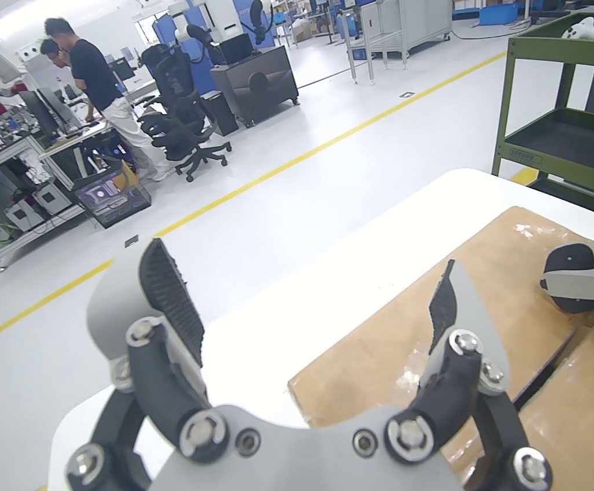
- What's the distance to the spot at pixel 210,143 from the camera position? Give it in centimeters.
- roughly 327.7 centimeters
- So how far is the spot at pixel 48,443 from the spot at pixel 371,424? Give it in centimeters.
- roughly 172.7 centimeters
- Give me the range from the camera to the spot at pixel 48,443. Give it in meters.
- roughly 1.119 meters
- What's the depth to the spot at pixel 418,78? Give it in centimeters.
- roughly 303.2 centimeters
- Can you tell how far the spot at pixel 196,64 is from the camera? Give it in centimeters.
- roughly 346.6 centimeters
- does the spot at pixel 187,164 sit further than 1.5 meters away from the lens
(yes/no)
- yes
